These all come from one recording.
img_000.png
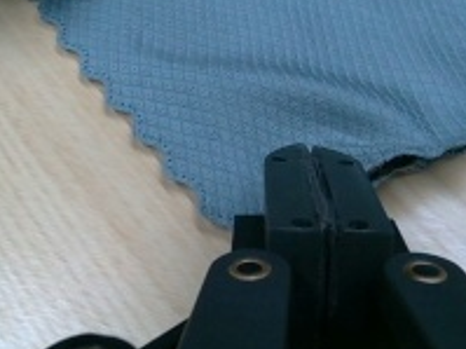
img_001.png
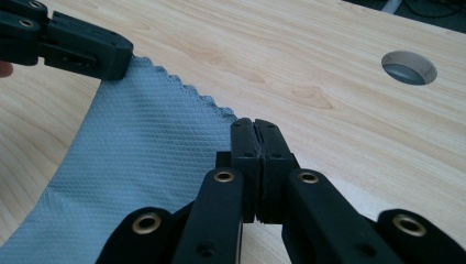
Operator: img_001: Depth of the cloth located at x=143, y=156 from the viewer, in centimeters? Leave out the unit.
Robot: 14.7
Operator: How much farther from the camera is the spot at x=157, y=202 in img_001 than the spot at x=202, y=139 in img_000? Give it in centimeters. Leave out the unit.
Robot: 4.0
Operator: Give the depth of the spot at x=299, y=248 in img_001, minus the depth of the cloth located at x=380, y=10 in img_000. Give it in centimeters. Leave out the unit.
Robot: -7.5
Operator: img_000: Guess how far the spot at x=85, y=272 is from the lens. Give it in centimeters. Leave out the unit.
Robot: 11.2
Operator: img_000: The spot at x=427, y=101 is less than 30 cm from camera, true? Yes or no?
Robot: Yes
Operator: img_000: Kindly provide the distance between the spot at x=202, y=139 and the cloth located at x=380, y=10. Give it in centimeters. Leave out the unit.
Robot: 6.8
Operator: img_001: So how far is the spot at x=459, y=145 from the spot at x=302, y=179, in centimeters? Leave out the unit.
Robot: 19.6
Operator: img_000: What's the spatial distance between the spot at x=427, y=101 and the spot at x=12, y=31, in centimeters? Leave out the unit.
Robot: 11.8
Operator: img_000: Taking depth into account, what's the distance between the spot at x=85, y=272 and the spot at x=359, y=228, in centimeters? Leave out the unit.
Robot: 6.5
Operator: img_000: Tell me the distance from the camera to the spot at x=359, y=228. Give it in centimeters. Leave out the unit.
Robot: 7.2
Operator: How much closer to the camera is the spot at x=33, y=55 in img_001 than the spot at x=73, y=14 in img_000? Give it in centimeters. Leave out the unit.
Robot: 3.6
